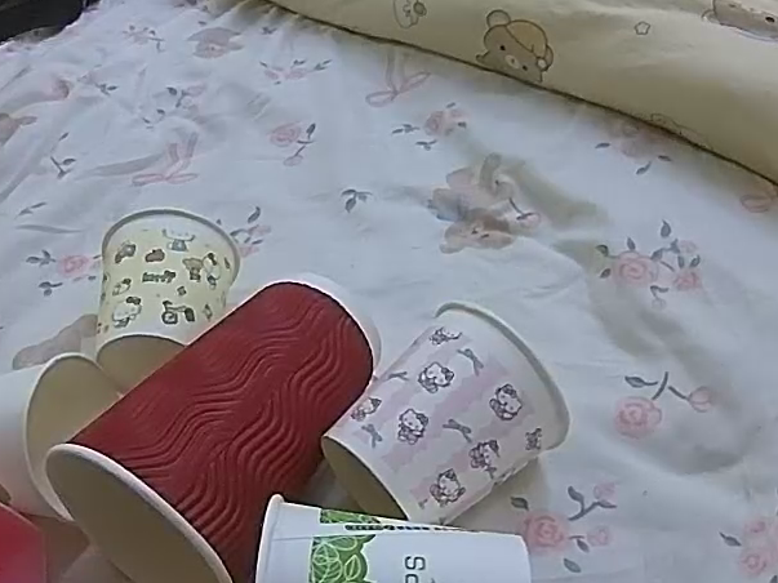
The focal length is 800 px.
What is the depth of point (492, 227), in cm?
41.7
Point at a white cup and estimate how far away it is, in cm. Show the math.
Pixel: (467, 401)
Edges: (386, 370), (500, 480)
Apparent span = sqrt((500 - 386)^2 + (480 - 370)^2) = 158 px
Physical span: about 5.7 cm
Distance = focal length * physical span / apparent span = 800 * 5.7 / 158 = 28.9 cm
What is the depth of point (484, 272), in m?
0.40
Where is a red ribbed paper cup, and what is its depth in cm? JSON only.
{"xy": [167, 483], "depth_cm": 25.1}
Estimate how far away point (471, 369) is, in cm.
27.4
